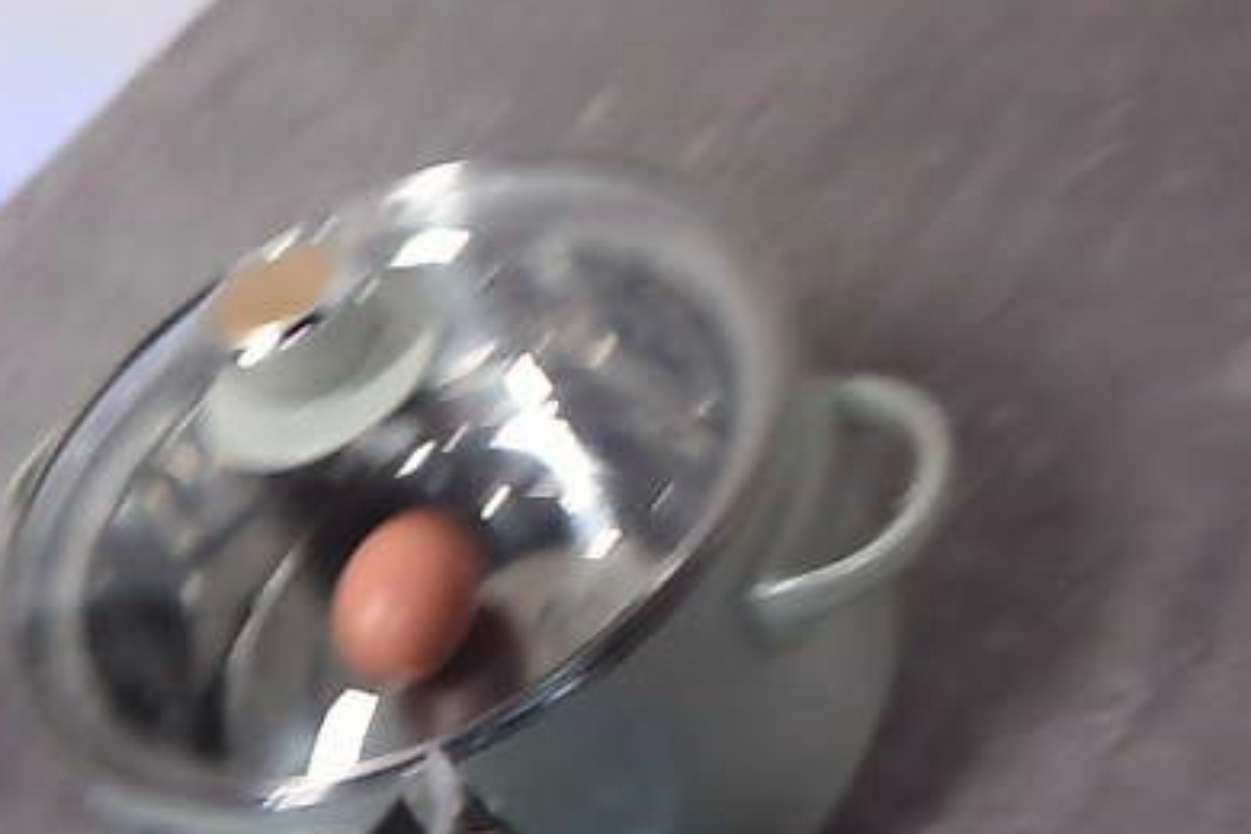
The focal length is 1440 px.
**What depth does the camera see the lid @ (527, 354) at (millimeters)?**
472 mm.

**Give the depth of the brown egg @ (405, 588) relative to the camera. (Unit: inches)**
17.1 in.

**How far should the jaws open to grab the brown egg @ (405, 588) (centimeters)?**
4.2 cm.

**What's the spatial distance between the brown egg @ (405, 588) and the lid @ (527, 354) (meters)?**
0.094 m.

